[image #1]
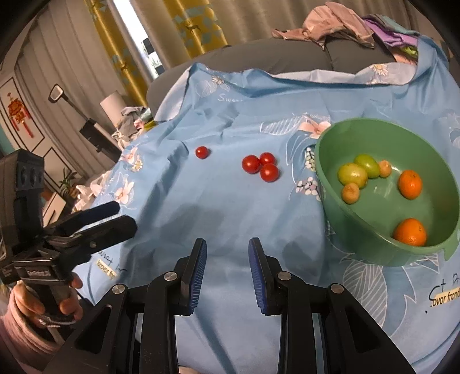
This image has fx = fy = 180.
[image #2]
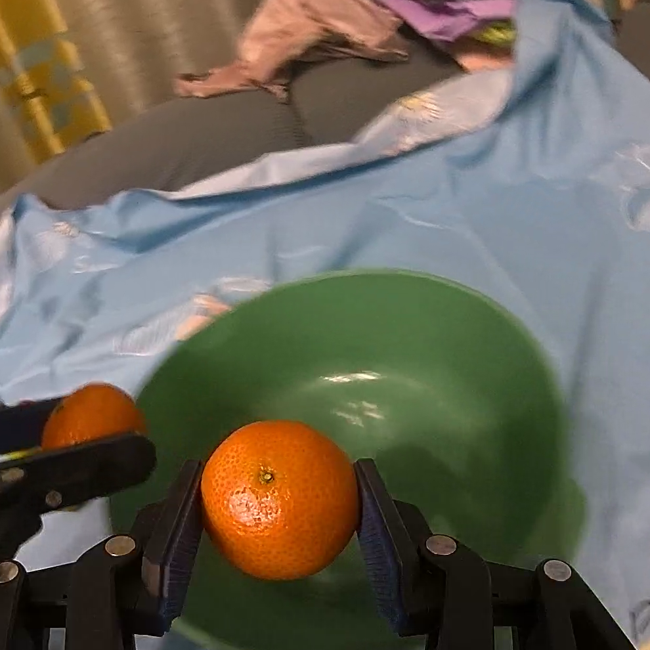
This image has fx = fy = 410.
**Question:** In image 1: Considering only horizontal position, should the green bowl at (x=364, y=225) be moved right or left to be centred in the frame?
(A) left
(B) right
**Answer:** A

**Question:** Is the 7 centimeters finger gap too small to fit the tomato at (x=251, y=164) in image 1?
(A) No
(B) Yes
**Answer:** A

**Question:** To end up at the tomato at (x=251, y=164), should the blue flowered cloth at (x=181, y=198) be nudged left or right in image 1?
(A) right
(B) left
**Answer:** A

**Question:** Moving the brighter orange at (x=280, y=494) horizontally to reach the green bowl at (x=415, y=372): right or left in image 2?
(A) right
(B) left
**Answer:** A

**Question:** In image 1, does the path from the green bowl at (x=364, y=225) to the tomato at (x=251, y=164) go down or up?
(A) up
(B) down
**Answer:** A

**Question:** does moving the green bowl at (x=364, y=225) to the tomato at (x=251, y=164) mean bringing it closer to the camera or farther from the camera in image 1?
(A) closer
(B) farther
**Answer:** B

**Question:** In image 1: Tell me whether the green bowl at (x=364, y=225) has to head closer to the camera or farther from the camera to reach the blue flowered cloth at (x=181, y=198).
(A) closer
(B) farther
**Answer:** B

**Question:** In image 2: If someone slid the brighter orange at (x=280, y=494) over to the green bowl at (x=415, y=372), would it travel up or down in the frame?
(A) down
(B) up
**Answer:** B

